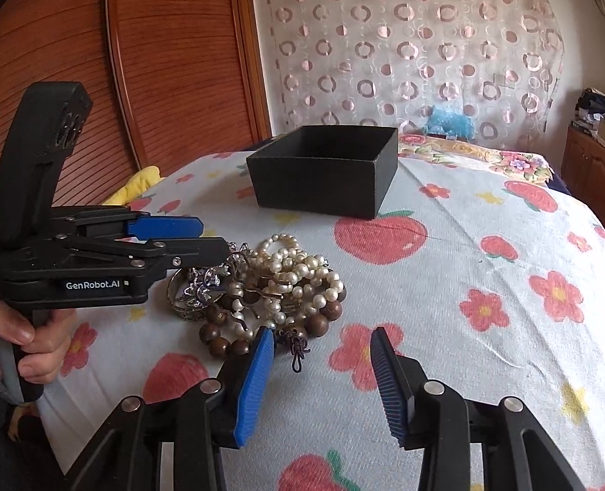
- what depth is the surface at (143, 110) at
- 79.0 cm
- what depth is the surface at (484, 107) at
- 147.9 cm
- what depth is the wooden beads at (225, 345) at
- 14.8 cm
